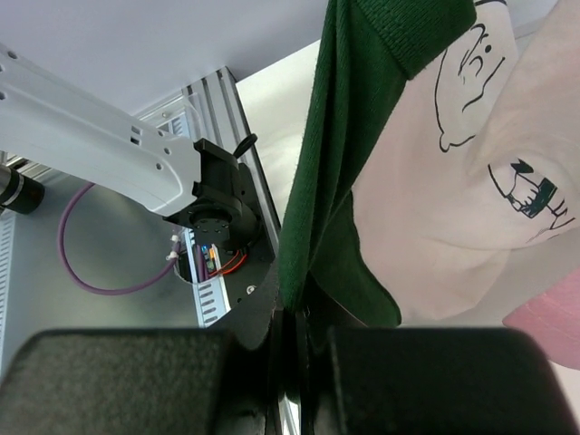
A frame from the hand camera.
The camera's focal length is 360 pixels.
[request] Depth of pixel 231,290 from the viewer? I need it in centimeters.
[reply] 44.0 centimeters.
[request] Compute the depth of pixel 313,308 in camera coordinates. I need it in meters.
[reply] 0.093 meters.
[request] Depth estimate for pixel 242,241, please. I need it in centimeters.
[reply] 43.1 centimeters.
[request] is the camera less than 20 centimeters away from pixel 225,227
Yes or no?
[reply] No.
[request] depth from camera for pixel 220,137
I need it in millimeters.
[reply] 549 millimeters.
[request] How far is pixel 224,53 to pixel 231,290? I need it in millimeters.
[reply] 399 millimeters.
